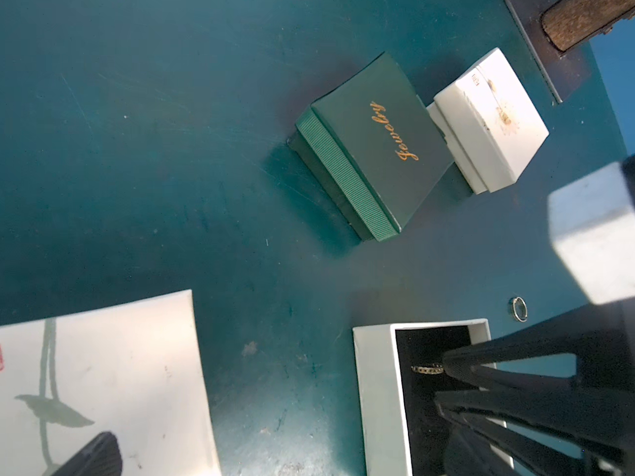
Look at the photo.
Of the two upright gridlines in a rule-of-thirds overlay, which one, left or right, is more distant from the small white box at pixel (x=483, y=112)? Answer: left
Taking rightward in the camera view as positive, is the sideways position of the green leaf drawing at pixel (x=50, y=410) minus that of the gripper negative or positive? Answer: negative
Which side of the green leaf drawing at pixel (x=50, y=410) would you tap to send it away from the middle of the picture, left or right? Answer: right
